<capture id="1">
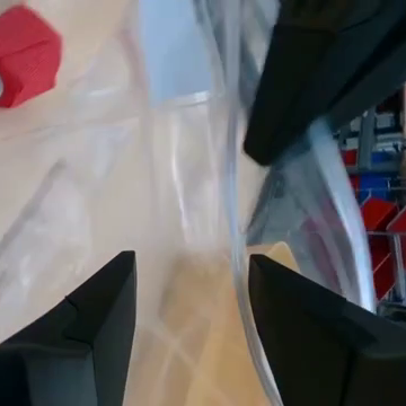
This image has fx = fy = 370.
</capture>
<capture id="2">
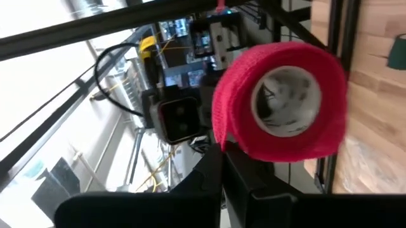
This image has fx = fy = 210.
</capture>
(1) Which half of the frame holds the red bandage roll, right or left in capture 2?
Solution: right
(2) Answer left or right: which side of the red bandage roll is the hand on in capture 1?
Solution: right
